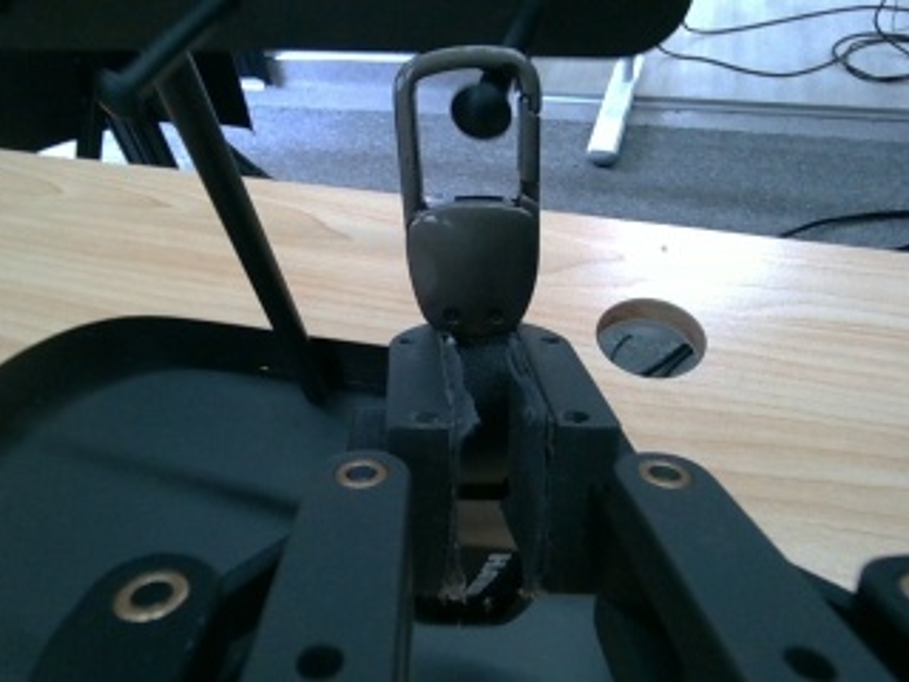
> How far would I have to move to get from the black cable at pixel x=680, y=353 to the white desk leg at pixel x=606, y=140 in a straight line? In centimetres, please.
126.8
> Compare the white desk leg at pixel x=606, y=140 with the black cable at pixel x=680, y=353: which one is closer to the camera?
black cable
